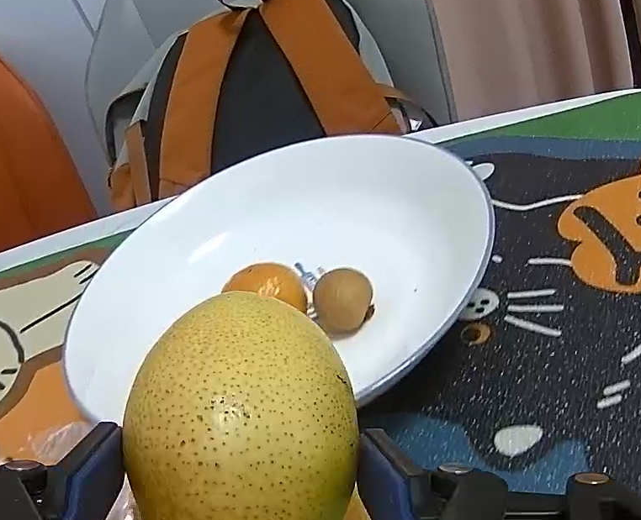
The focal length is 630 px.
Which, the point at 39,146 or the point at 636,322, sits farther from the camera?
the point at 39,146

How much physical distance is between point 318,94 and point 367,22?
0.384 ft

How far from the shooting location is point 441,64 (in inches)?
25.55

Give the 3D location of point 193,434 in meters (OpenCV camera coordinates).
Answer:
(-0.024, 0.034, 0.116)

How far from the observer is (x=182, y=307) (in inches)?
12.68

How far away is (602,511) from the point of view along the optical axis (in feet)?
0.272

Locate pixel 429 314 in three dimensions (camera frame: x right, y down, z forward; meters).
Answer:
(0.045, 0.022, 0.253)

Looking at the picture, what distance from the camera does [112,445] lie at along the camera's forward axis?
0.397ft

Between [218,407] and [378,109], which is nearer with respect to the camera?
[218,407]

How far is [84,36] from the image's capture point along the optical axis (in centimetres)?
96.5

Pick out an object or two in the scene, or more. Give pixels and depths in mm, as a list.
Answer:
- white plate (411, 212): 303 mm
- brown longan (342, 298): 262 mm
- speckled yellow pear (237, 443): 115 mm

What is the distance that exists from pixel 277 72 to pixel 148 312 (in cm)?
40.0

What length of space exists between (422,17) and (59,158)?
2.052 feet

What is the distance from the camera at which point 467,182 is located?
27.2 cm

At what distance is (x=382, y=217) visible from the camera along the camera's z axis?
0.317 meters

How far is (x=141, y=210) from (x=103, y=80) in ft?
1.307

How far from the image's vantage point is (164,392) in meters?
0.123

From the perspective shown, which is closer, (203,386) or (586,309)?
(203,386)
